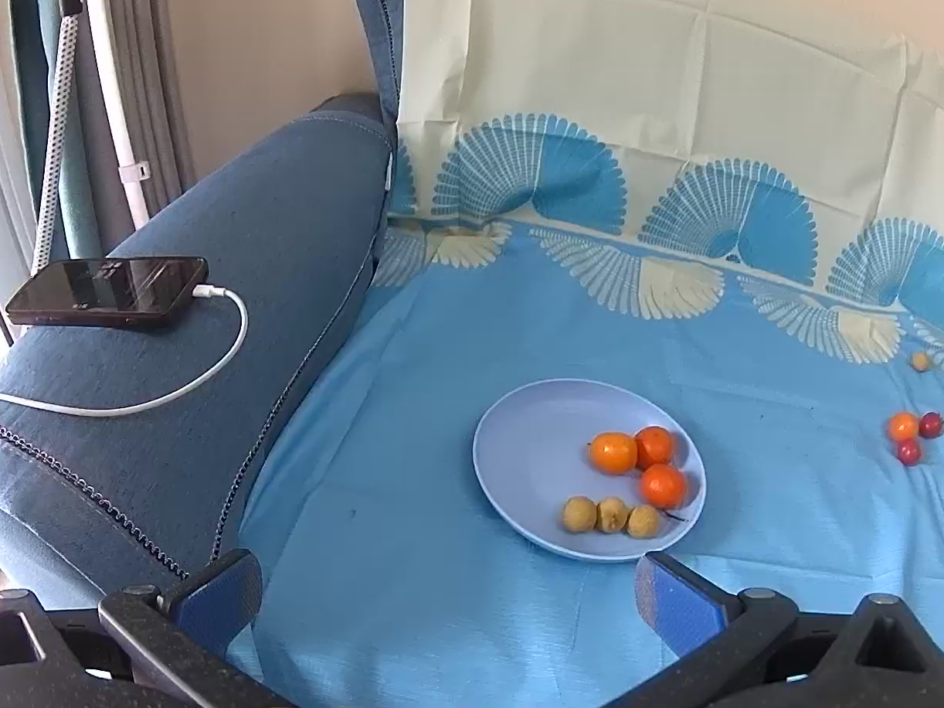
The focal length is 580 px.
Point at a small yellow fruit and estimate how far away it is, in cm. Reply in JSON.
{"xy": [577, 512], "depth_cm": 41.8}
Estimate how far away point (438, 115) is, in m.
0.66
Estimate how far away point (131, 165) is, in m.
0.69
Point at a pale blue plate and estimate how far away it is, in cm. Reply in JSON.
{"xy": [530, 442], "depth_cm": 49.0}
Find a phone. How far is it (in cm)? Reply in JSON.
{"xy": [127, 289], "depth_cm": 35.1}
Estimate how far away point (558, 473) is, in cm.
46.9
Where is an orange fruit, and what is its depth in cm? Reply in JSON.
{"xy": [612, 449], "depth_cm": 46.0}
